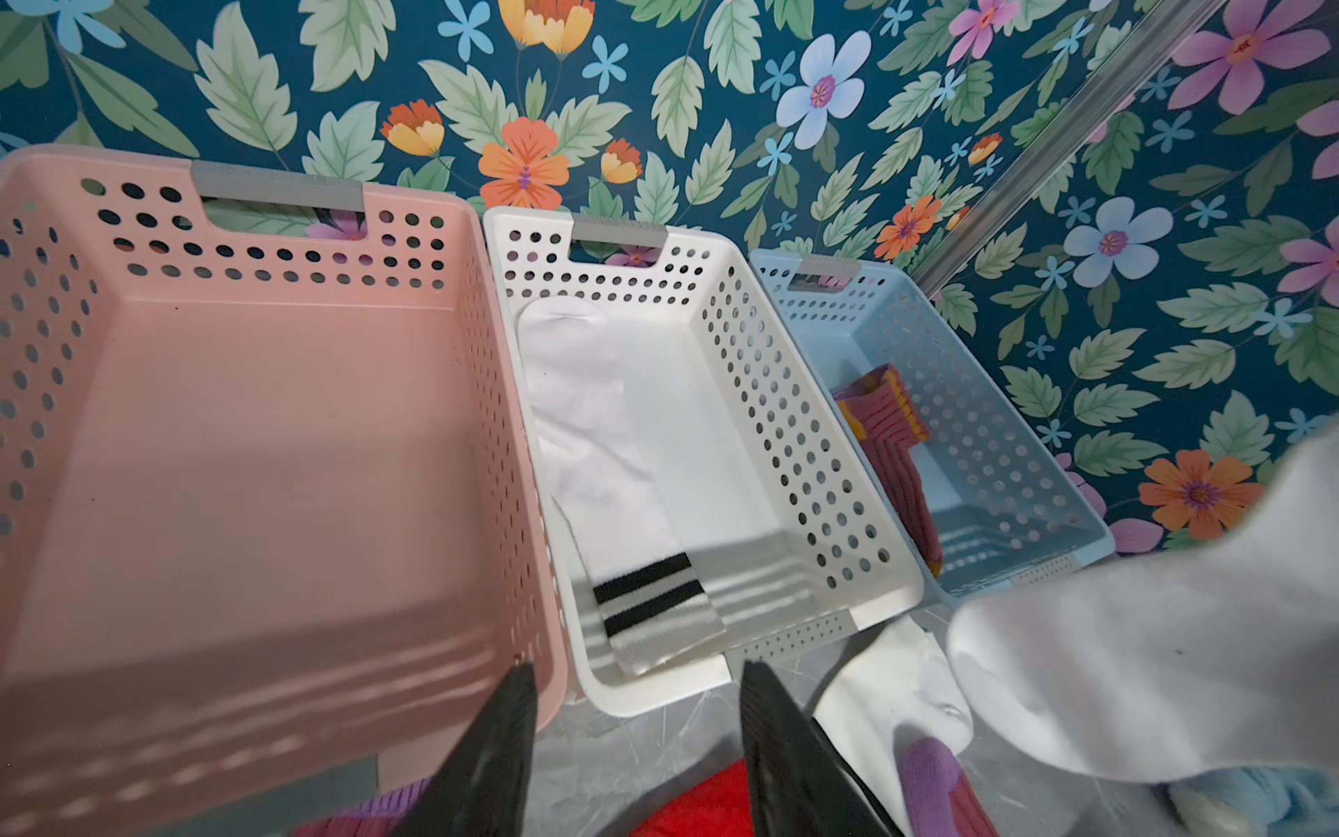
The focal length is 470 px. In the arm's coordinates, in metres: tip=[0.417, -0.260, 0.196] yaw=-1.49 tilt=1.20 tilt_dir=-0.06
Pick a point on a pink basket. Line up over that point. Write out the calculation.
Pink basket: pixel (239, 240)
Spot straight below the gripper: (521, 778)
Offset right in the picture ≈ -0.214 m
Offset up in the picture ≈ 0.232 m
Picture right, in the arm's axes = (cos(yaw), sin(yaw)) = (cos(-1.49), sin(-1.49)) = (0.081, -0.997)
Picture up, in the arm's axes = (-sin(yaw), cos(yaw)) = (0.997, 0.081)
Move = offset right × picture right + offset up × picture up = -0.214 × (0.081, -0.997) + 0.232 × (0.997, 0.081) = (0.214, 0.232) m
Target = tip + move = (0.417, -0.260) + (0.214, 0.232) = (0.631, -0.028) m
Length of the move = √(0.214² + 0.232²) = 0.316 m
Already lined up (within 0.02 m)? 0.316 ≥ 0.02, so no
